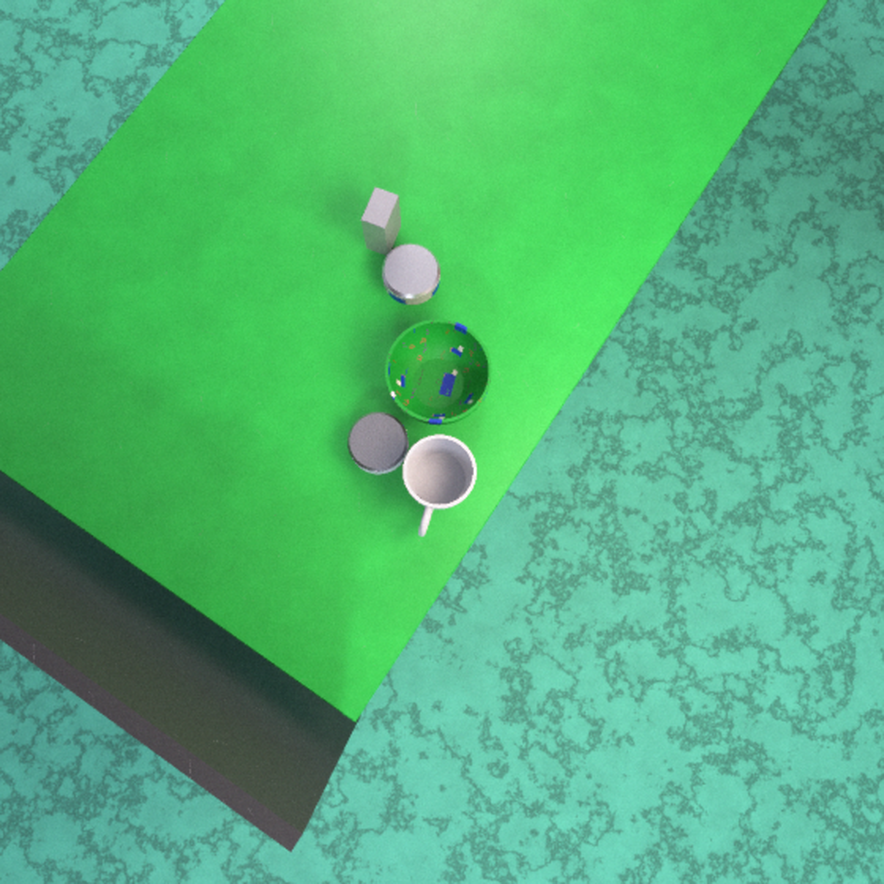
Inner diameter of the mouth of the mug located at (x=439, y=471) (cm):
9 centimetres
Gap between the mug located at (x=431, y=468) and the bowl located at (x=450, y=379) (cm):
2 centimetres
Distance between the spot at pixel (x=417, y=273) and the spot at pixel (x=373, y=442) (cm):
26 centimetres
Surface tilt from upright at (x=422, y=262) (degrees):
90 degrees
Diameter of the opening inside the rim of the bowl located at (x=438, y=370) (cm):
14 centimetres
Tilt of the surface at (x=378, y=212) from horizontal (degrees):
0 degrees
